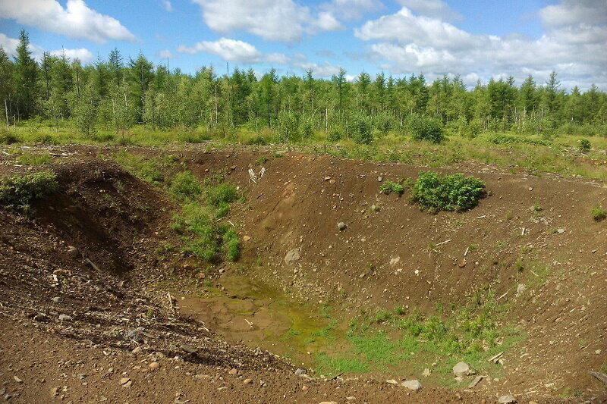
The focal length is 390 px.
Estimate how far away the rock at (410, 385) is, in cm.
654.7
